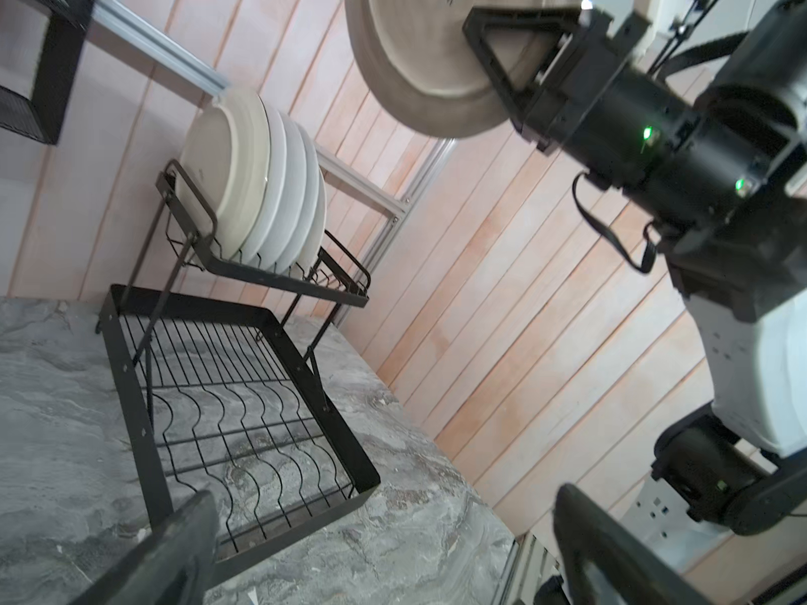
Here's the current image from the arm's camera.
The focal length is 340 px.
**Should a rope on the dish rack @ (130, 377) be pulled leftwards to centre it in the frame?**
no

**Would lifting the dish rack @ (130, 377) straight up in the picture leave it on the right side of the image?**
no

